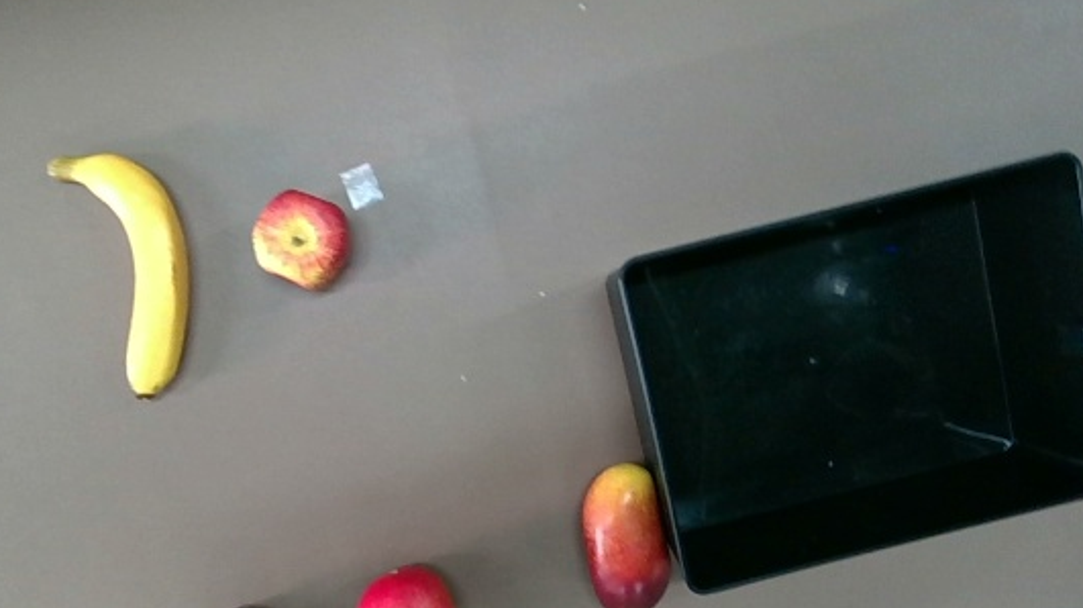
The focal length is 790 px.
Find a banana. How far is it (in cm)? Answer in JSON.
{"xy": [158, 268], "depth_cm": 58.4}
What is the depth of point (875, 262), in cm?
62.2
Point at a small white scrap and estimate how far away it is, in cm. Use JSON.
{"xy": [362, 184], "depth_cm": 60.8}
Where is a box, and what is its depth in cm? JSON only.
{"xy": [871, 533], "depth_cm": 56.4}
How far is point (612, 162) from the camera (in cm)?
60.9
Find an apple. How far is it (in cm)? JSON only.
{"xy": [298, 237], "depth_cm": 55.9}
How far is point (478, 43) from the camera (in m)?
0.597
